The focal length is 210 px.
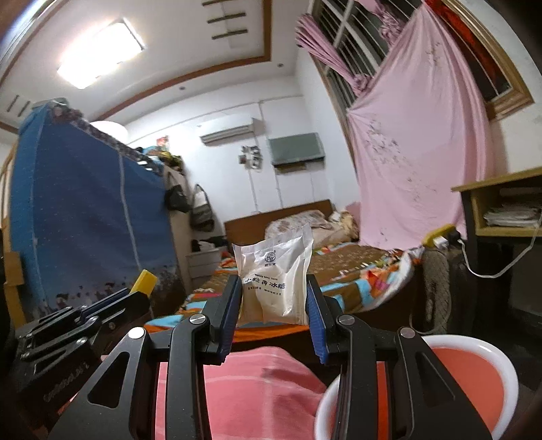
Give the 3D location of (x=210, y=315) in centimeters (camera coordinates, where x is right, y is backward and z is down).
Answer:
(-2.5, -8.0, 3.8)

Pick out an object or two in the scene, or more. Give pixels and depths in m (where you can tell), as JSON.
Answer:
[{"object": "white sachet", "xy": [274, 281], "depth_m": 0.120}, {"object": "yellow cylinder", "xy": [144, 281], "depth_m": 0.132}, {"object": "bed", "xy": [355, 270]}, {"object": "pink sheet", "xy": [423, 152], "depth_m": 0.866}, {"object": "blue fabric wardrobe", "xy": [84, 219]}]

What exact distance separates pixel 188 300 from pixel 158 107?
10.894 ft

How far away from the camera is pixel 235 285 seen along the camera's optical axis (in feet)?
0.349

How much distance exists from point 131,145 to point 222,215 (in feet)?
6.866

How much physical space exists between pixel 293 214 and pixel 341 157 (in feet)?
3.022

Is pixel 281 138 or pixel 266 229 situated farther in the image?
pixel 281 138

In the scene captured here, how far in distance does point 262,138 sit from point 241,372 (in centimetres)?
288.3

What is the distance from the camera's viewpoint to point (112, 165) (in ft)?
3.620

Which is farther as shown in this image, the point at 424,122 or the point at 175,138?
the point at 175,138

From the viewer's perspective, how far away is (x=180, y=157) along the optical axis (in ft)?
8.908

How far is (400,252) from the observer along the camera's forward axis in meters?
0.968

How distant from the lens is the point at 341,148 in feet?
6.606

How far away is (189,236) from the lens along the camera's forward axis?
248.6cm

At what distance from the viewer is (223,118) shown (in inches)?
103.21

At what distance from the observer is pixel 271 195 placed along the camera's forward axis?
271.7 cm

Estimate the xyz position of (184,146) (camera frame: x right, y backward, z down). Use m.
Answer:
(-1.244, -2.739, -1.179)

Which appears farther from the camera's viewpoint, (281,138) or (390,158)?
(281,138)
